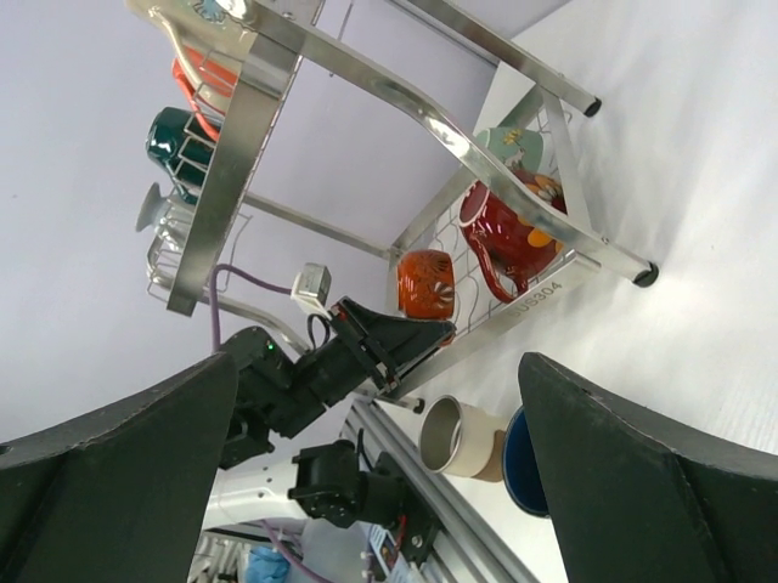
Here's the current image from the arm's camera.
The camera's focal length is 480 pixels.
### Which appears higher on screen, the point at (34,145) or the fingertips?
The point at (34,145) is higher in the camera image.

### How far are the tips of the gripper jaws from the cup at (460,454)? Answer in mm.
Straight-line range from the fingertips to the cup at (460,454): 332 mm.

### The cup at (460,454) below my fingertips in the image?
Yes.

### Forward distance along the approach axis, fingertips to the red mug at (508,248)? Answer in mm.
Moving straight along its axis, the tool tip reaches the level of the red mug at (508,248) after 251 mm.

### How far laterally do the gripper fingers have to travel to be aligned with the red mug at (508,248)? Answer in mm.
To line the gripper up with the red mug at (508,248), it needs to move 121 mm right.

